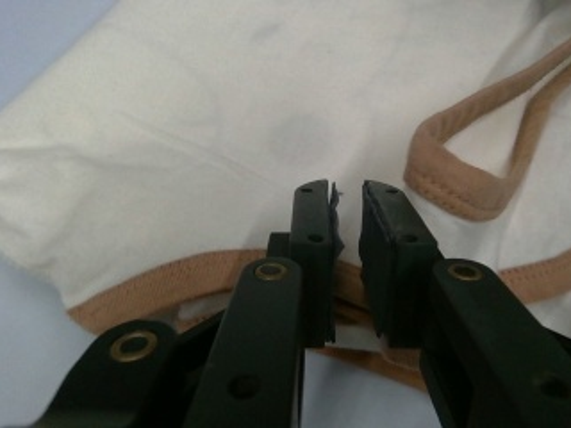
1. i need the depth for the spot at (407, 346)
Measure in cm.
8.1 cm
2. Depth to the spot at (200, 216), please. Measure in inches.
5.1 in
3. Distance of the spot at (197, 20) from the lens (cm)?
15.7 cm
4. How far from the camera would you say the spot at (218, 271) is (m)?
0.099 m
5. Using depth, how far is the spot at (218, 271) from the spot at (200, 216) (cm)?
3.4 cm
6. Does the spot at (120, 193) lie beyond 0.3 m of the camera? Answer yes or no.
No
